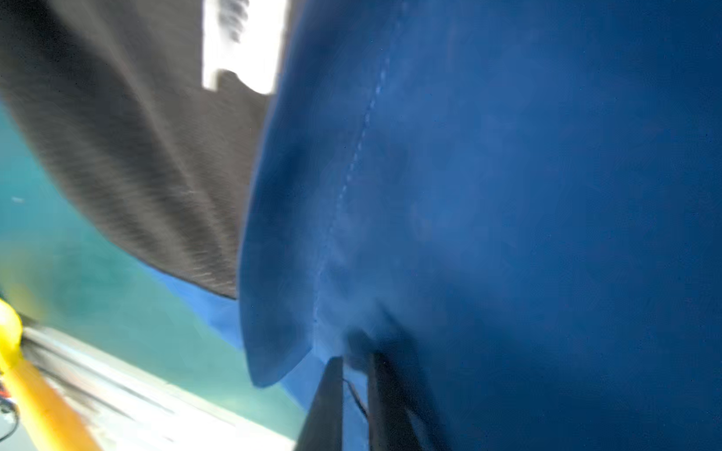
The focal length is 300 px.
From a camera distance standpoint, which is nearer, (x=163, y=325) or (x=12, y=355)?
(x=163, y=325)

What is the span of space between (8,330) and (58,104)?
0.814 feet

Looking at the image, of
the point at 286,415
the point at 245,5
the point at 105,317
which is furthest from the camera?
the point at 105,317

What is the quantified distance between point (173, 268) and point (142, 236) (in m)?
0.017

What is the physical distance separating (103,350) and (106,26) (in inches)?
7.75

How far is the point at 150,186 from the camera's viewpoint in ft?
0.323

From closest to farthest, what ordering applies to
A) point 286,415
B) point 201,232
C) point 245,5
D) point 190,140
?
point 245,5
point 190,140
point 201,232
point 286,415

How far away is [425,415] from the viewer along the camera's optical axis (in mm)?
97

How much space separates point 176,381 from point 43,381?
0.507 ft

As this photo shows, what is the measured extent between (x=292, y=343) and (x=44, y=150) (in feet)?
0.332

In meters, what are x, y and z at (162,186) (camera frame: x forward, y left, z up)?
(0.098, 0.069, 0.013)

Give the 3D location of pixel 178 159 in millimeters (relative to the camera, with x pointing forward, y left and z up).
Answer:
(90, 58, 20)

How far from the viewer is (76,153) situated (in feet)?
0.297

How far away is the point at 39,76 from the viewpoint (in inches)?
3.15

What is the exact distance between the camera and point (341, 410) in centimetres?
7.5

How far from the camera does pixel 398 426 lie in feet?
0.226

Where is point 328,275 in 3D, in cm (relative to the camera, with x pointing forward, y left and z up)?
(9.5, 1.1, -1.5)

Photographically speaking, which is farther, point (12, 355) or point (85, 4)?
point (12, 355)

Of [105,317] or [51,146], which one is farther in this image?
[105,317]

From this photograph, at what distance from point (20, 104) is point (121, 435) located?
24.1cm

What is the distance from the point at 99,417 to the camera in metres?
0.225

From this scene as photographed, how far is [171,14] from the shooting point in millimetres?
68

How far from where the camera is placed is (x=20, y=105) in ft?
0.268
